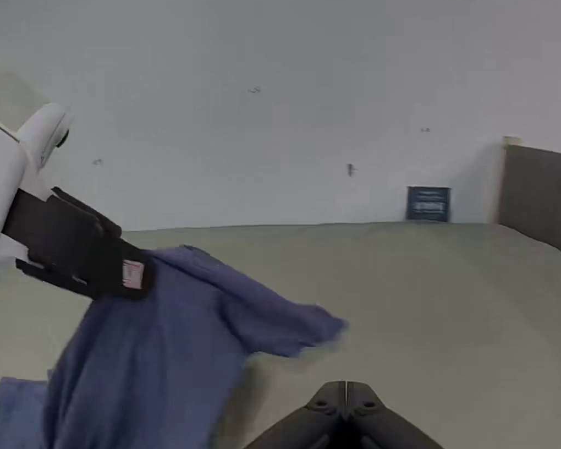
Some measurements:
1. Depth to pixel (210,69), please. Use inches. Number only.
40.1
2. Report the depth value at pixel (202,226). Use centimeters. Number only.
117.0
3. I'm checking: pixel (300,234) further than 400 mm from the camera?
Yes
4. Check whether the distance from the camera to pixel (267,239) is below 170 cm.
Yes
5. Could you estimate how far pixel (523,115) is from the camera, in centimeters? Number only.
95.6
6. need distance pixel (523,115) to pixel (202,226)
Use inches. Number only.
53.3
